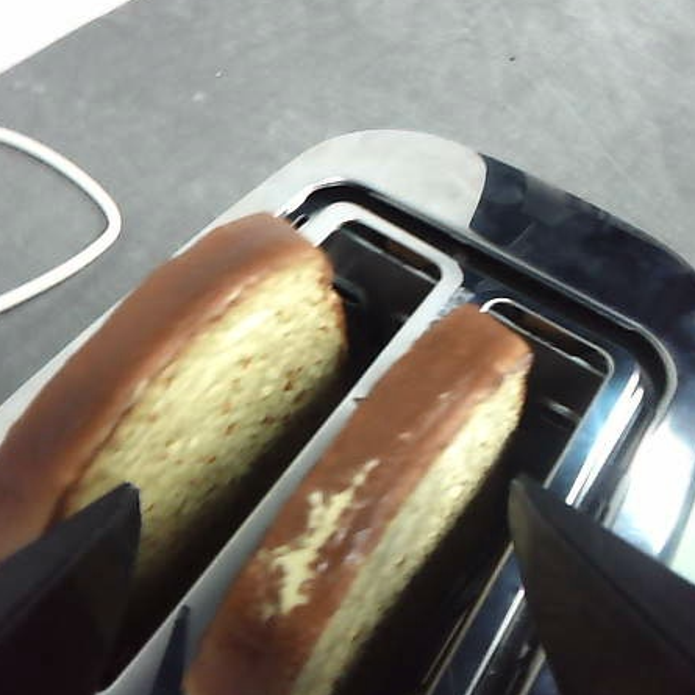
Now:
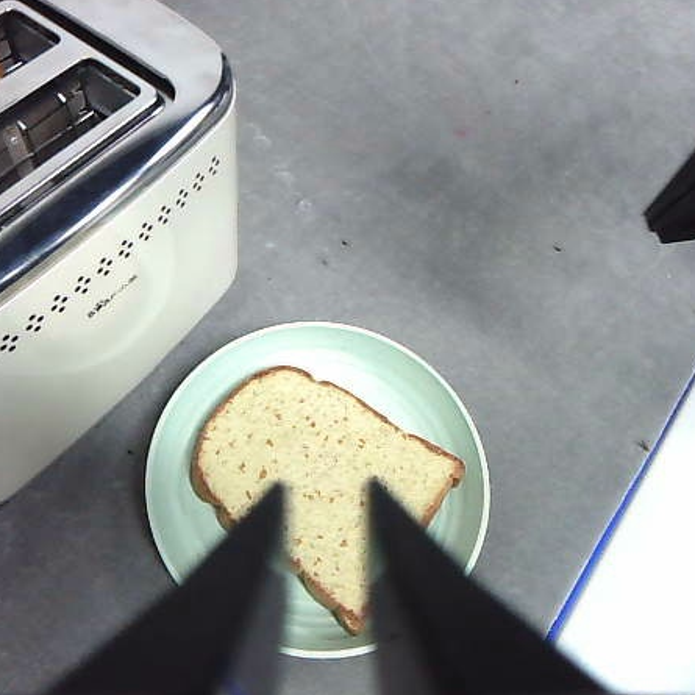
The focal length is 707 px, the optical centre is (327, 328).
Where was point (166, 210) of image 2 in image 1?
hidden
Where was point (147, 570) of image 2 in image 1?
out of view
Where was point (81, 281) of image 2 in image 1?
out of view
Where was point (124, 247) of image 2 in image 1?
hidden
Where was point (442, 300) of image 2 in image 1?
out of view
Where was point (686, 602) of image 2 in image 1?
out of view
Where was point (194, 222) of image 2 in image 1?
hidden
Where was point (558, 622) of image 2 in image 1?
out of view
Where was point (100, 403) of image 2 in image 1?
out of view
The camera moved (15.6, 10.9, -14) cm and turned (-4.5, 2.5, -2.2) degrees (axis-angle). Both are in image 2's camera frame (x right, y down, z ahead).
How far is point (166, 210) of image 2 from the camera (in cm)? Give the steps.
Same point in image 1: hidden, so can't triangulate
Estimated depth ~ 34.5 cm
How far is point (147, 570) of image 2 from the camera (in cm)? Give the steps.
Same point in image 1: out of view, so can't triangulate
Estimated depth ~ 40.5 cm
